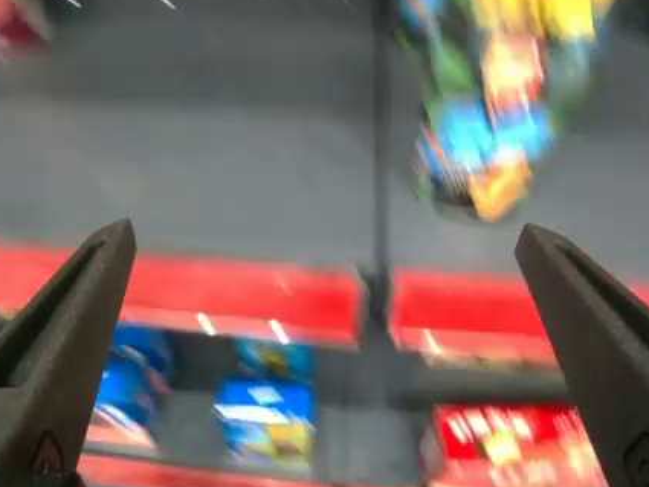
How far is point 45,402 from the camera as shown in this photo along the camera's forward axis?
7.3 cm

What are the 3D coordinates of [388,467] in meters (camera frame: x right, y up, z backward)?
(0.073, -0.259, -0.575)

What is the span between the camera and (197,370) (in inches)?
25.06

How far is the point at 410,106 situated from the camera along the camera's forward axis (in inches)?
14.56

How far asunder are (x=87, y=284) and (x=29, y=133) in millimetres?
318

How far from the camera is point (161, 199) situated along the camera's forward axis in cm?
30.8

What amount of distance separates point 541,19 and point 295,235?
15.9 cm

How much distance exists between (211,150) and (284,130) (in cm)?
5.3

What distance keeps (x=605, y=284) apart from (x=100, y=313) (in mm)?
100

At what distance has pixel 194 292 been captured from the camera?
11.39 inches

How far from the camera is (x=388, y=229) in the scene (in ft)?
0.958

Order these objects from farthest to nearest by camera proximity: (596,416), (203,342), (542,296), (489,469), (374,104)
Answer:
(203,342) > (489,469) > (374,104) > (542,296) > (596,416)

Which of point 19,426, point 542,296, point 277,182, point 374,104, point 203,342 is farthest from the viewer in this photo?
point 203,342

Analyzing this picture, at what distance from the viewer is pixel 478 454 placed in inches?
19.23

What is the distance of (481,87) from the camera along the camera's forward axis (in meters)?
0.239

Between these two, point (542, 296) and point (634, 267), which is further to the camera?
point (634, 267)

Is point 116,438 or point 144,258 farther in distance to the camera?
point 116,438

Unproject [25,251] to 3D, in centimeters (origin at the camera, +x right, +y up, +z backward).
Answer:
(-17.6, -0.4, -28.3)

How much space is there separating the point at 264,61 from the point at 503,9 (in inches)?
9.14

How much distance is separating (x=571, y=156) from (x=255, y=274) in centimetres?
21.7

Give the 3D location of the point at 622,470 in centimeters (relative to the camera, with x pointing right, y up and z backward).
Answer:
(5.0, -3.8, -8.6)

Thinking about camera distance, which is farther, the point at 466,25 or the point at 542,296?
the point at 466,25

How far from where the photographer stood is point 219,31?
1.455 ft
